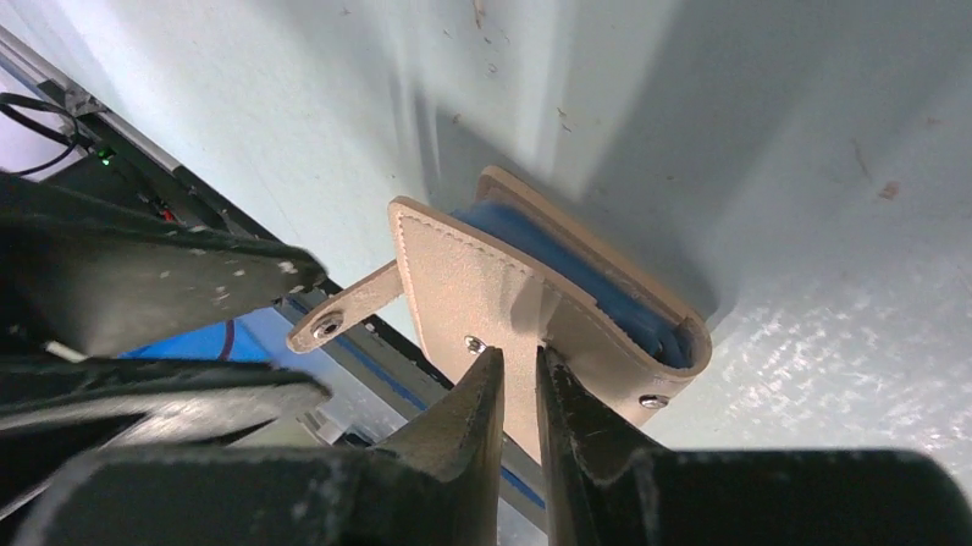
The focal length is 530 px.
**What lateral correction lines the TCP up with the tan card holder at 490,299 (inches)? Format: JSON Use signs: + is right.**
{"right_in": -0.3}

**I want to know the distance between the gripper fingertips and the tan strap at 375,290. Give it in inches. Format: JSON**
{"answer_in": 1.9}

